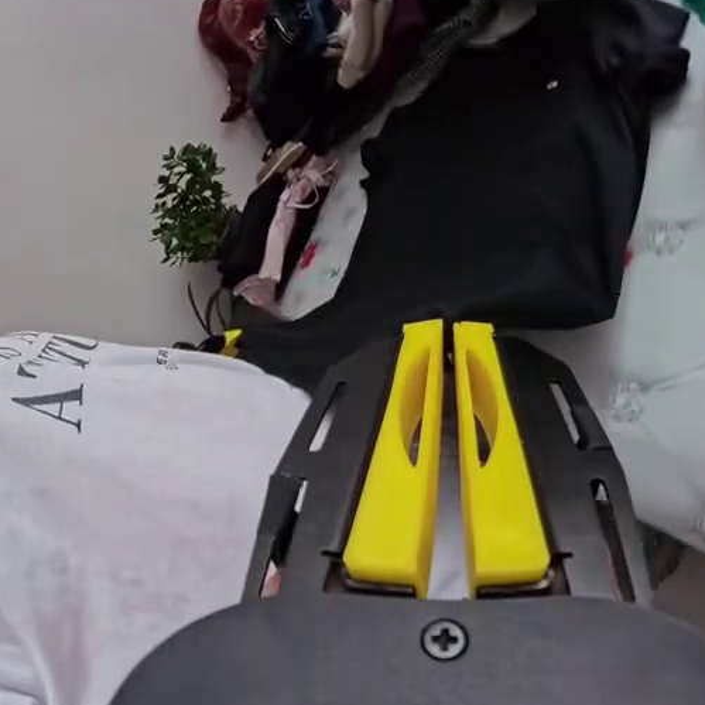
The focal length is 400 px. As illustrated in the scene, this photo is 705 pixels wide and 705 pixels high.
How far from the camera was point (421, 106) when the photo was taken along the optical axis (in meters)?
0.63

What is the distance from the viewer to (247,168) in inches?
61.94

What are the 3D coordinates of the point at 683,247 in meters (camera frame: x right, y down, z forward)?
(0.253, -0.081, 0.231)

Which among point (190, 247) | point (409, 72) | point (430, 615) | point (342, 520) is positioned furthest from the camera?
point (190, 247)

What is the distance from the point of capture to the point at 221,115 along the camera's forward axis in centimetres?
146.7

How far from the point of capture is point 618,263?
0.26 meters

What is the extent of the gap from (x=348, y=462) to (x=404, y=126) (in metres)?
0.73

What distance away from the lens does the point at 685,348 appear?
217 mm

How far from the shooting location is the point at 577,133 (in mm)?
324

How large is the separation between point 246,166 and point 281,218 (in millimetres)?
849

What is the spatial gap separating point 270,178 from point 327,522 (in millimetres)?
1040

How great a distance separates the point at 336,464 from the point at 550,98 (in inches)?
19.56

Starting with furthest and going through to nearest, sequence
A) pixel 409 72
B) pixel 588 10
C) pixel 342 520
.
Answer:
pixel 409 72 > pixel 588 10 > pixel 342 520

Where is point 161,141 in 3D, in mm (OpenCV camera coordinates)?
(-805, -828, 1405)

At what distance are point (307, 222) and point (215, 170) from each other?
1.508ft

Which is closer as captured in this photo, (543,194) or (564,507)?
(564,507)

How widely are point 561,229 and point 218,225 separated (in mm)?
1141

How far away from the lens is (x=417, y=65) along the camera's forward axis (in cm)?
69.3

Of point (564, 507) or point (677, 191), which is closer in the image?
point (564, 507)

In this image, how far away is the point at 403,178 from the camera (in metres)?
0.61

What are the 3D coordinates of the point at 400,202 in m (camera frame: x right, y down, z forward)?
(0.072, -0.237, 0.599)

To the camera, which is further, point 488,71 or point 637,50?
point 488,71

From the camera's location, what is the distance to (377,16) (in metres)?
0.57
